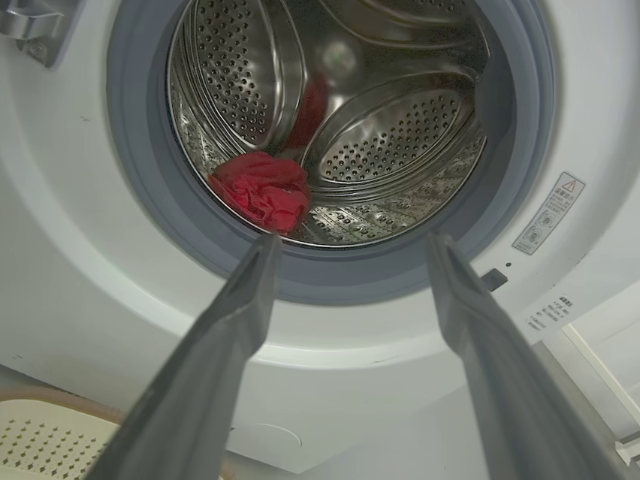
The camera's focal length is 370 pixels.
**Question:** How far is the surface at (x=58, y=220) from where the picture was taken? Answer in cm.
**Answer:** I'd estimate 34.1 cm.

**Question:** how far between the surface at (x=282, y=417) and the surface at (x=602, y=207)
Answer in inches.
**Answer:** ~17.1 in

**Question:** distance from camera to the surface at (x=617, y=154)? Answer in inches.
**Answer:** That's 10.5 in.

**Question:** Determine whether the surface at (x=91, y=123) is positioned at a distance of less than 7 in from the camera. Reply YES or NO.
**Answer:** NO.

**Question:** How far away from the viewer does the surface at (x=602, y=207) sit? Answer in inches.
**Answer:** Maybe 11.5 in.

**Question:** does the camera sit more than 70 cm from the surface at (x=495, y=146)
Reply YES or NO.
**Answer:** NO.

